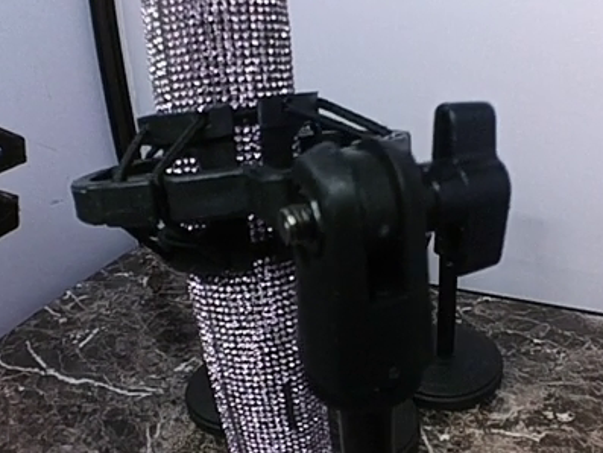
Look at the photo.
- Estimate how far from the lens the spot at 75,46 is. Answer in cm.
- 72.0 centimetres, roughly.
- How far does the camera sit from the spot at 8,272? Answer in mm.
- Looks like 662 millimetres.
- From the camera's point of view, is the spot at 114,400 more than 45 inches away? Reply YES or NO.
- NO
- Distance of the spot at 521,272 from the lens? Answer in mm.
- Close to 570 millimetres.
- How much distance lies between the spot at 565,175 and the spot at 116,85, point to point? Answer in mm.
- That's roughly 659 millimetres.
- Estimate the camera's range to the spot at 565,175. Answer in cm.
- The depth is 50.2 centimetres.
